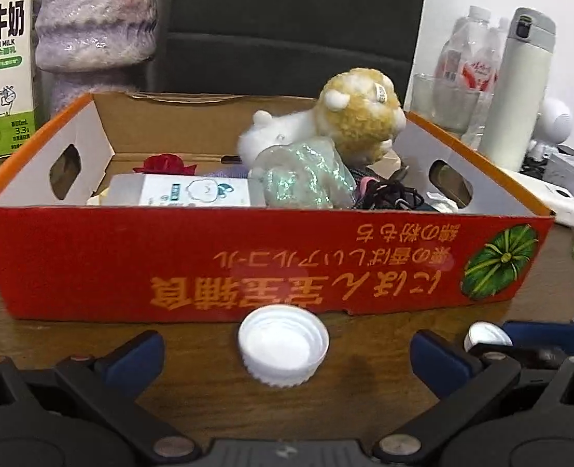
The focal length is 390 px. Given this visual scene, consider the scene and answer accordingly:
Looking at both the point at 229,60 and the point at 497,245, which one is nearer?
the point at 497,245

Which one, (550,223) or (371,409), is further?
(550,223)

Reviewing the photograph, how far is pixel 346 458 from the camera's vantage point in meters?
0.06

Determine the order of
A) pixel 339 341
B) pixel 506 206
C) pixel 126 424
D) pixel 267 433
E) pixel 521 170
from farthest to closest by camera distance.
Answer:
pixel 521 170
pixel 506 206
pixel 339 341
pixel 267 433
pixel 126 424

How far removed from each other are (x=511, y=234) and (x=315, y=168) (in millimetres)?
124

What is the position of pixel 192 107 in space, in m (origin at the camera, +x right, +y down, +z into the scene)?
(-0.090, -0.120, 0.348)

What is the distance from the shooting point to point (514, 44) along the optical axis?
36.5cm

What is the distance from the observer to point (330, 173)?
23.3 cm

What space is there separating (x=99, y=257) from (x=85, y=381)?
90 mm

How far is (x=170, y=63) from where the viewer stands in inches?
13.24

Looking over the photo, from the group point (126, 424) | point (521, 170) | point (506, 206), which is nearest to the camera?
point (126, 424)

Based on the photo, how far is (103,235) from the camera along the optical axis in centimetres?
15.1

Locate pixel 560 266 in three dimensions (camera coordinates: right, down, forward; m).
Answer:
(0.255, 0.030, 0.296)

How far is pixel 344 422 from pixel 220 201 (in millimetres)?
121

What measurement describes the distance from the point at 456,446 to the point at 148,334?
10.6 cm

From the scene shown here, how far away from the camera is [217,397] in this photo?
16.0 cm

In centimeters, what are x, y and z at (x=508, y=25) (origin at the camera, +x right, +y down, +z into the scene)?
(33.0, -31.2, 45.0)

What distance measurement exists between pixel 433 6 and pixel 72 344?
1.857ft

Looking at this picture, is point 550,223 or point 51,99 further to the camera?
point 51,99

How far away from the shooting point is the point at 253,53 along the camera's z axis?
351 millimetres

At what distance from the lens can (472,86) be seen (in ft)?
1.53

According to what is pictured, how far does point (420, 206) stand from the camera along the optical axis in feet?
0.80

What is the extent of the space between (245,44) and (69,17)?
17.4cm
